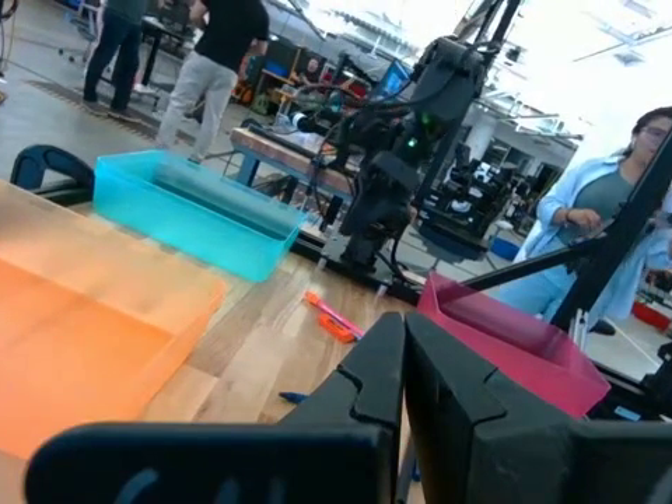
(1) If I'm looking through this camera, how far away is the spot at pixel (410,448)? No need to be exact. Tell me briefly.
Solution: In this image, the depth of the spot at pixel (410,448) is roughly 41 centimetres.
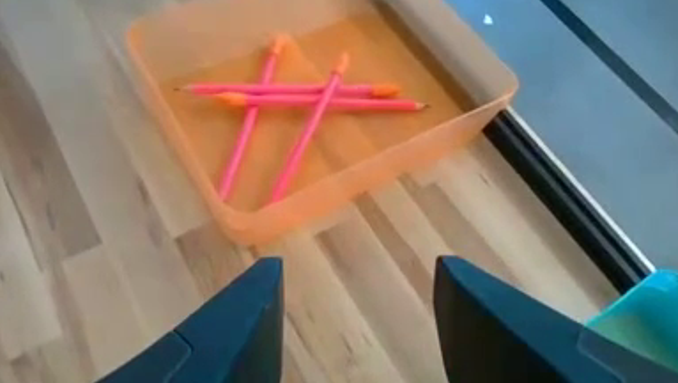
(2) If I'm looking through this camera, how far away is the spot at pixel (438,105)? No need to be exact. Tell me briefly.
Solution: In this image, the depth of the spot at pixel (438,105) is roughly 51 centimetres.
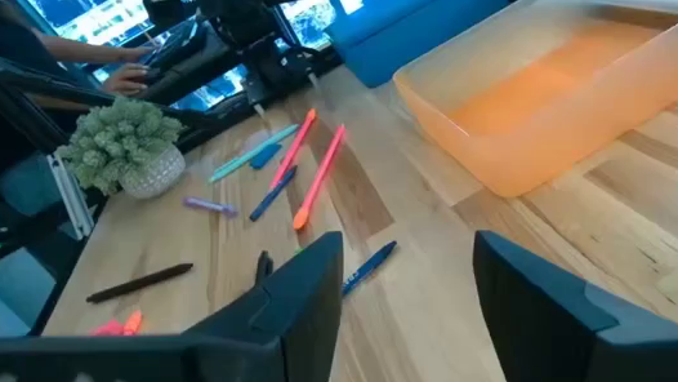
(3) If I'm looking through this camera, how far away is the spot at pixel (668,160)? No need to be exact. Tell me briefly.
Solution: In this image, the depth of the spot at pixel (668,160) is roughly 27 centimetres.
